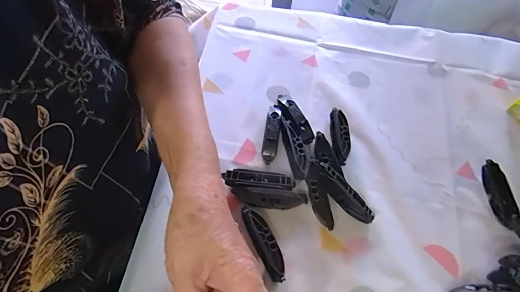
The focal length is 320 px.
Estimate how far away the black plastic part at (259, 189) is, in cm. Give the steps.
Opposite edges: (226, 184), (304, 193)
Actual size ≈ 8.8 cm
Apparent size = √((304 - 226)² + (193 - 184)²) = 79 px
Depth = focal length · actual size / apparent size = 320 · 8.8 / 79 = 35.6 cm
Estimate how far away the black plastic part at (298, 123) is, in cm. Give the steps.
Opposite edges: (280, 95), (312, 142)
Actual size ≈ 7.4 cm
Apparent size = √((312 - 280)² + (142 - 95)²) = 57 px
Depth = focal length · actual size / apparent size = 320 · 7.4 / 57 = 41.5 cm
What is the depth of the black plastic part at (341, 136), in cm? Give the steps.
Opposite edges: (336, 107), (342, 165)
Actual size ≈ 7.4 cm
Apparent size = √((342 - 336)² + (165 - 107)²) = 58 px
Depth = focal length · actual size / apparent size = 320 · 7.4 / 58 = 40.8 cm
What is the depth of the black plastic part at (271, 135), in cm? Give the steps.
Opposite edges: (276, 105), (267, 165)
Actual size ≈ 7.5 cm
Apparent size = √((276 - 267)² + (165 - 105)²) = 61 px
Depth = focal length · actual size / apparent size = 320 · 7.5 / 61 = 39.3 cm
